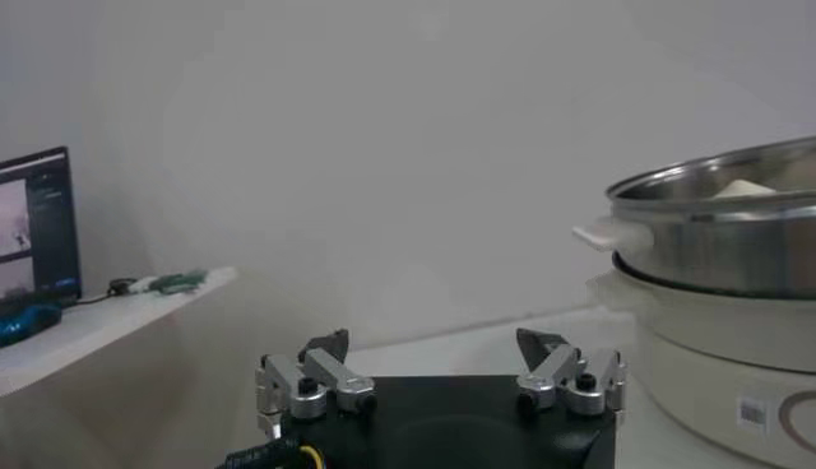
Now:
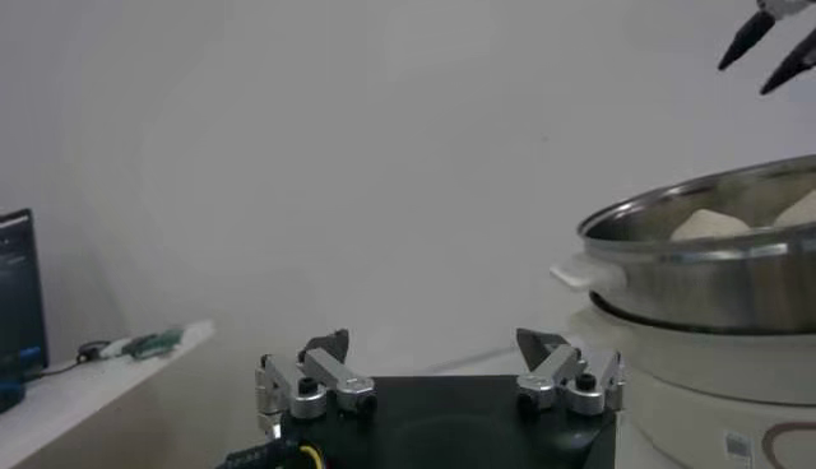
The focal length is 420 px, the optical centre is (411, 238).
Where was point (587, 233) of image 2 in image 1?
[616, 195]
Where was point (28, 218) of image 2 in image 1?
[65, 156]
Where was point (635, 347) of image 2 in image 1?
[655, 311]
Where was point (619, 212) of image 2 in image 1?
[651, 180]
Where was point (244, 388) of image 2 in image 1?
[262, 334]
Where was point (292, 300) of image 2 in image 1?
[313, 252]
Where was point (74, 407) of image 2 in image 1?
[105, 328]
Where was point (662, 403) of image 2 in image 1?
[677, 368]
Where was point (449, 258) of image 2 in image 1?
[470, 220]
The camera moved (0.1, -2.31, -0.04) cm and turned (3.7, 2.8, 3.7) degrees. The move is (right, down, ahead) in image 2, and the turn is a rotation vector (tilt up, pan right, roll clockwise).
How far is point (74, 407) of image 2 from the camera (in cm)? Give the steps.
Same point in image 1: (105, 328)
Lens distortion: small
With the camera's turn undone = (105, 328) rotated by (-3.7, -2.8, -3.7) degrees = (74, 382)
Parallax in y = 382 - 407 = -25 px
Pixels from centre = 382 - 238 = 144 px
Depth = (focal length · move down - pixels from centre · move ahead) / parallax = (420 · (-2.31) - 144 · (-0.04)) / (-25) = (-970.2 - (-5.76)) / (-25) = -964.44 / (-25) = 38.6 cm
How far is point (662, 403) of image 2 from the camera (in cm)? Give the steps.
Same point in image 1: (677, 368)
Lens distortion: small
With the camera's turn undone = (677, 368) rotated by (-3.7, -2.8, -3.7) degrees = (663, 377)
Parallax in y = 377 - 403 = -26 px
Pixels from centre = 377 - 238 = 139 px
Depth = (focal length · move down - pixels from centre · move ahead) / parallax = (420 · (-2.31) - 139 · (-0.04)) / (-26) = (-970.2 - (-5.56)) / (-26) = -964.64 / (-26) = 37.1 cm
